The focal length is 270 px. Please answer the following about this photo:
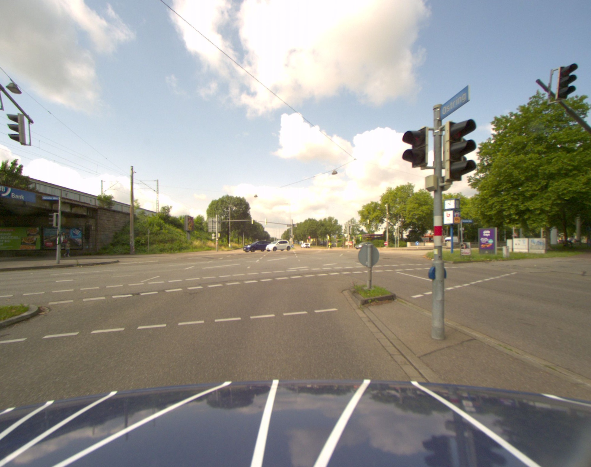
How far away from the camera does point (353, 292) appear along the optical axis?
30.4 feet

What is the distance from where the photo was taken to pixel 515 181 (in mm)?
30440

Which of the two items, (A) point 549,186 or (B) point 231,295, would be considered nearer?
(B) point 231,295

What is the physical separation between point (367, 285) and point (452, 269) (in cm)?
898

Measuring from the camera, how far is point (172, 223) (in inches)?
2185

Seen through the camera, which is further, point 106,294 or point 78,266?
point 78,266

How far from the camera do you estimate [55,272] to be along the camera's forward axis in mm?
14115

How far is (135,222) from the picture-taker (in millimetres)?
41069

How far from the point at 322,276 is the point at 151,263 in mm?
13388

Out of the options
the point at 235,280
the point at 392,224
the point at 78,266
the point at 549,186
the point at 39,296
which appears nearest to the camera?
the point at 39,296

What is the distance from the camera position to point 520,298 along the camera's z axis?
342 inches

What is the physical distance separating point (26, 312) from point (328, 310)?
739cm

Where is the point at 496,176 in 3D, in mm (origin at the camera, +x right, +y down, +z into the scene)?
(23830, -6700, 34606)

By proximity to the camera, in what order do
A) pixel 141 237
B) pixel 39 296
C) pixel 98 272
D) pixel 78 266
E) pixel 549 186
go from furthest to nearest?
pixel 141 237 → pixel 549 186 → pixel 78 266 → pixel 98 272 → pixel 39 296

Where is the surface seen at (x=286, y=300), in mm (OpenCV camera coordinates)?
(-299, 1998, 7950)

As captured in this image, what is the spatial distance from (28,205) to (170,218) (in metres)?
28.5

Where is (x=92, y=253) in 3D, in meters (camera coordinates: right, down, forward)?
(-25.55, 2.49, 31.82)

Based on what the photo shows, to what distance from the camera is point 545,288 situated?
34.2 feet

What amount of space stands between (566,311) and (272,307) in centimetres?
728

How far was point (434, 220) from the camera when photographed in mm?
79844

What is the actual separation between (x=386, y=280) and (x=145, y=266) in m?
15.2

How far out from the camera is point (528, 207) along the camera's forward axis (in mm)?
29508
